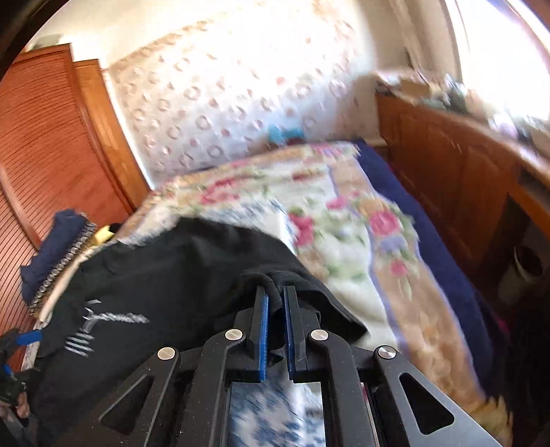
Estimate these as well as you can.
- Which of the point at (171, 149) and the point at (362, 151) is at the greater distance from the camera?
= point at (171, 149)
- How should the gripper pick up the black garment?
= It should pinch a raised fold of the fabric gently and lift slowly, so that the bedding beneath is not caught as well.
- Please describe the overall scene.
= The photo shows a room with a bed covered in floral fabric, on which a black garment is spread out. Wooden furniture stands to the left, and a wooden counter holding assorted items runs along the right beneath a bright window. Dark gripper jaws extend into the view from the bottom.
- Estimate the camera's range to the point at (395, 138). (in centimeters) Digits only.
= 148.5
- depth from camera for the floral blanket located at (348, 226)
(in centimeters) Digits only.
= 68.4
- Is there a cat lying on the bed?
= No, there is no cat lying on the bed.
